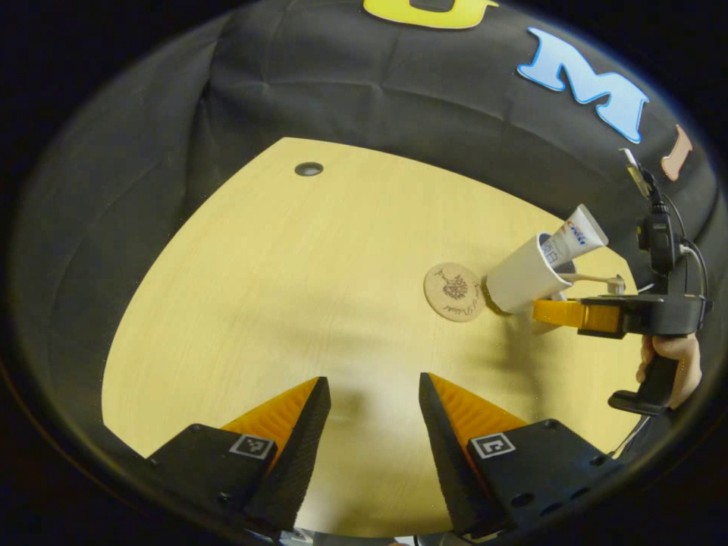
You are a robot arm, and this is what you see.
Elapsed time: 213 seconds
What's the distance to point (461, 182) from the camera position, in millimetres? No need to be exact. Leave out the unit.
492

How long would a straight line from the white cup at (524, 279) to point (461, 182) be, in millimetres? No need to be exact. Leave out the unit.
349

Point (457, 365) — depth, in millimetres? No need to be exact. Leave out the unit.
265

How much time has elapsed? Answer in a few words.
213 seconds

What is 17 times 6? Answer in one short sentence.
17 times 6 is 102.

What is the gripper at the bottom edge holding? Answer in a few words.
Nothing, it's empty

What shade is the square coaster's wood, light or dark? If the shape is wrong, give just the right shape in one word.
Round

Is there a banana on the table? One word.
No

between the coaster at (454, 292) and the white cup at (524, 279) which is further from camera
coaster

